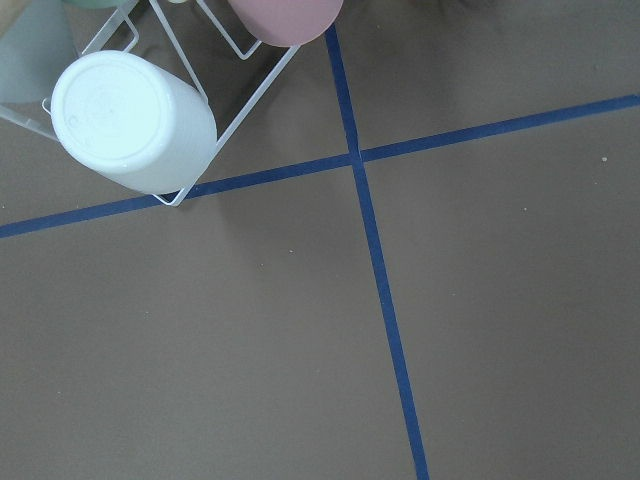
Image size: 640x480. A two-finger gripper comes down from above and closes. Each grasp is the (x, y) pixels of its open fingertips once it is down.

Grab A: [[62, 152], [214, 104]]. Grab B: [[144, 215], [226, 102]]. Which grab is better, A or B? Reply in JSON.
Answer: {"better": "A", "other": "slips"}

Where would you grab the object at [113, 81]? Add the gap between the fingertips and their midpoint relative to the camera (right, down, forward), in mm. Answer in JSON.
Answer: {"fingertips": [[99, 193], [181, 58]], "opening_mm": 83, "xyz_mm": [-95, -61, 245]}

